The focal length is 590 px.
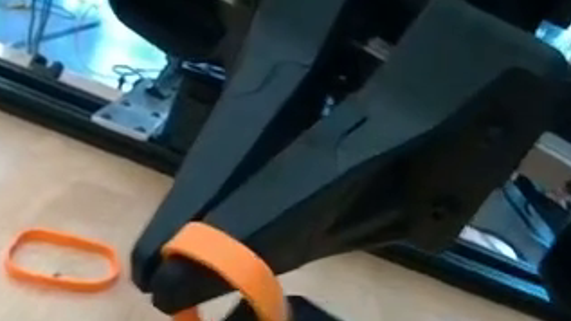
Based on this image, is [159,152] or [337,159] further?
[159,152]

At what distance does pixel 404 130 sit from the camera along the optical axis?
113 mm

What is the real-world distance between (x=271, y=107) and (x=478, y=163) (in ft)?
0.15

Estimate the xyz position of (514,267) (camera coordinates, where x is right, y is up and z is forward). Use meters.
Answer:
(0.202, -0.097, 0.539)

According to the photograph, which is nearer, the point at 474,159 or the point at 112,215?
the point at 474,159

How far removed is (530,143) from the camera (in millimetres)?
118

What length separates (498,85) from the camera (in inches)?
4.50

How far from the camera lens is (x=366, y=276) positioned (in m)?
0.45

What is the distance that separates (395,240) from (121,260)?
234mm

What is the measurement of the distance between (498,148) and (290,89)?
4.3 cm

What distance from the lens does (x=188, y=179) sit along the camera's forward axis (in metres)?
0.10

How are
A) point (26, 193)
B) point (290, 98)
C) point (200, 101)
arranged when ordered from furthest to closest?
point (200, 101), point (26, 193), point (290, 98)

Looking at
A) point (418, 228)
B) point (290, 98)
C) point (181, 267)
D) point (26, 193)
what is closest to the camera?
point (181, 267)

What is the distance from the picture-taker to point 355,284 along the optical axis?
432 millimetres

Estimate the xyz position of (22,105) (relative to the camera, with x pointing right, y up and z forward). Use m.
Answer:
(-0.221, 0.047, 0.476)

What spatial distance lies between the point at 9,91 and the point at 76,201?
6.11 inches

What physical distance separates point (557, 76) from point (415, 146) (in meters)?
0.03

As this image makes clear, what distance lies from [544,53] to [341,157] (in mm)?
40

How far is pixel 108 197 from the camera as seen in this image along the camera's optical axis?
407mm

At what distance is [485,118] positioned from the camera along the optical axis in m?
0.12

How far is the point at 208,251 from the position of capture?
91 millimetres

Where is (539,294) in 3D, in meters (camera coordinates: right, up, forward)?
(0.213, -0.115, 0.511)
